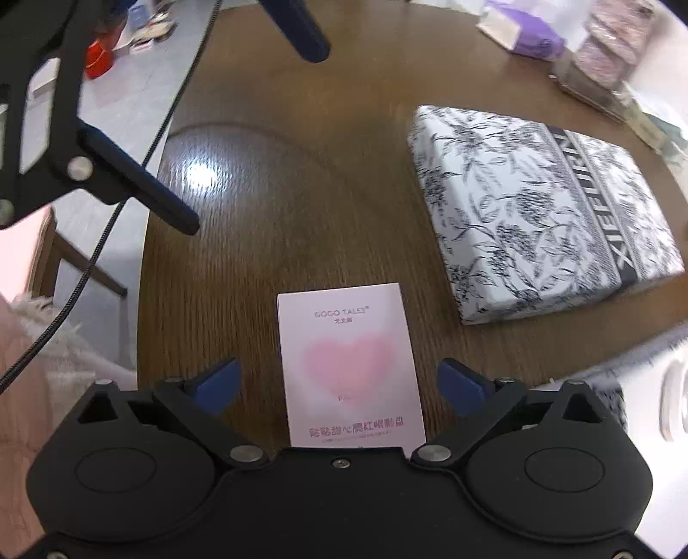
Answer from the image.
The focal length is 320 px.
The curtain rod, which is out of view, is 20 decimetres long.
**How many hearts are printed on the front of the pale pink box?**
Just one.

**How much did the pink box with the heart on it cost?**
I can't tell what it cost from the photo.

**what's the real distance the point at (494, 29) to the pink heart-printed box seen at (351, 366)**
0.565 meters

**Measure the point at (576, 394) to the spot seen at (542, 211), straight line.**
0.161 meters

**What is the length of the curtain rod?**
The curtain rod is 20 decimetres long.

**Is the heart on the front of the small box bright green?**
No, the heart is pink.

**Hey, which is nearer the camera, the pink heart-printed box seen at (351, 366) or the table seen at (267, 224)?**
the pink heart-printed box

